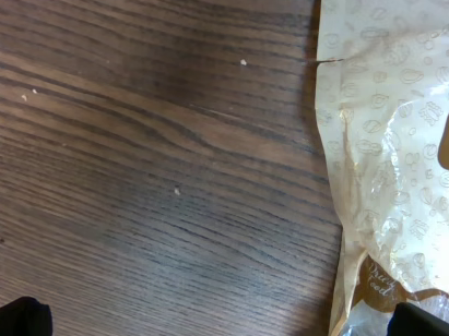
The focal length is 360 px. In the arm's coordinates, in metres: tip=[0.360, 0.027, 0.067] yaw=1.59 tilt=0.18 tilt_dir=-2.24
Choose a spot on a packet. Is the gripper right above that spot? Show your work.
Packet: pixel (440, 74)
Going straight down, the gripper lands at: (234, 212)
Offset right in the picture ≈ 0.066 m
Offset up in the picture ≈ 0.063 m
Picture right, in the arm's axes = (cos(yaw), sin(yaw)) = (cos(1.59), sin(1.59)) = (-0.019, 1.000)
Picture up, in the arm's axes = (-sin(yaw), cos(yaw)) = (-1.000, -0.019)
Move = offset right × picture right + offset up × picture up = 0.066 × (-0.019, 1.000) + 0.063 × (-1.000, -0.019) = (-0.064, 0.065) m
Target = tip + move = (0.360, 0.027) + (-0.064, 0.065) = (0.296, 0.092) m
Length of the move = √((-0.064)² + 0.065²) = 0.091 m
Lined up (within 0.02 m)? 0.091 ≥ 0.02, so no
